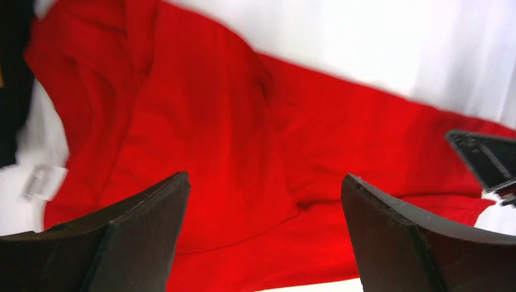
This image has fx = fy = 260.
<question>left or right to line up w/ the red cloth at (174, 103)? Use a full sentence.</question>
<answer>Compared with the jaws, the red cloth at (174, 103) is off to the left.</answer>
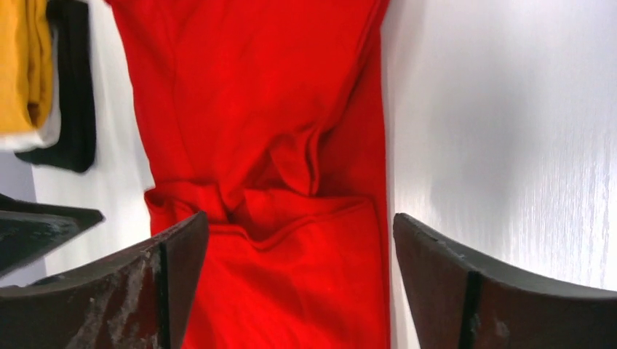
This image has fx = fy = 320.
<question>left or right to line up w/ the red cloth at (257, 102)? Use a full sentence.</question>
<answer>Compared with the jaws, the red cloth at (257, 102) is off to the left.</answer>
